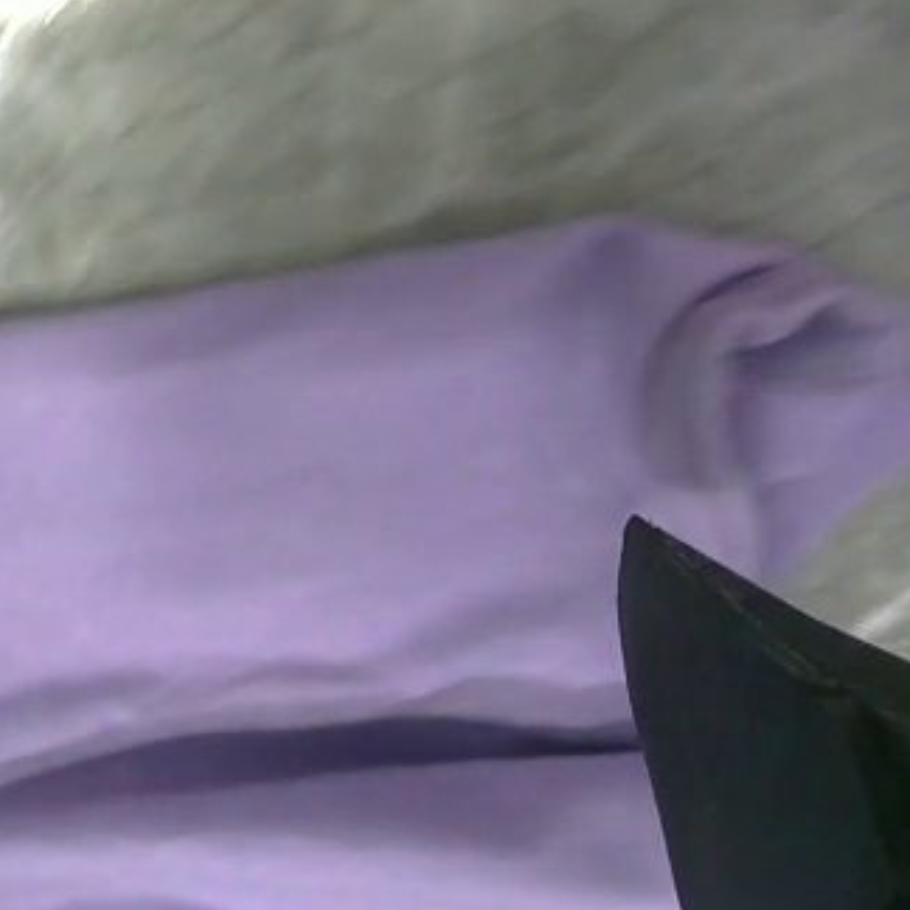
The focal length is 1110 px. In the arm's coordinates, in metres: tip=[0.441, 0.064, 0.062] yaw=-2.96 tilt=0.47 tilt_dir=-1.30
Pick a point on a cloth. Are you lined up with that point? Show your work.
Cloth: pixel (296, 818)
Spot straight below the gripper: (318, 418)
Gap right in the image: about -0.006 m
Gap up in the image: about -0.089 m
Image right, in the arm's axes = (cos(yaw), sin(yaw)) = (cos(-2.96), sin(-2.96)) = (-0.984, -0.181)
Image up, in the arm's axes = (-sin(yaw), cos(yaw)) = (0.181, -0.984)
Move = gap right * image right + gap up * image up = -0.006 * (-0.984, -0.181) + (-0.089) * (0.181, -0.984) = (-0.010, 0.089) m
Goal = tip + move = (0.441, 0.064) + (-0.010, 0.089) = (0.431, 0.153) m
Distance to move = sqrt((-0.010)^2 + 0.089^2) = 0.090 m
Lined up (within 0.02 m)? 0.090 >= 0.02, so no
